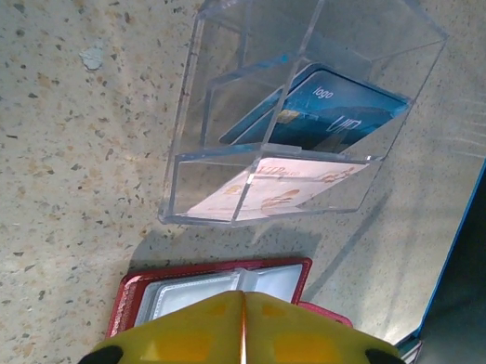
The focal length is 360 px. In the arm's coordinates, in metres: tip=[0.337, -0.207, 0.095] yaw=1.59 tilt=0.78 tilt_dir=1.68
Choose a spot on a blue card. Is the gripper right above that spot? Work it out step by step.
Blue card: at (343, 109)
Spot straight below the gripper: (101, 203)
Gap right in the picture ≈ 0.091 m
Gap up in the picture ≈ 0.033 m
Picture right, in the arm's axes = (cos(yaw), sin(yaw)) = (cos(1.59), sin(1.59)) = (-0.019, 1.000)
Picture up, in the arm's axes = (-sin(yaw), cos(yaw)) = (-1.000, -0.019)
Move = gap right × picture right + gap up × picture up = 0.091 × (-0.019, 1.000) + 0.033 × (-1.000, -0.019) = (-0.035, 0.090) m
Goal = tip + move = (0.337, -0.207) + (-0.035, 0.090) = (0.302, -0.117) m
Length of the move = √((-0.035)² + 0.090²) = 0.097 m
Lined up (within 0.02 m)? 0.097 ≥ 0.02, so no
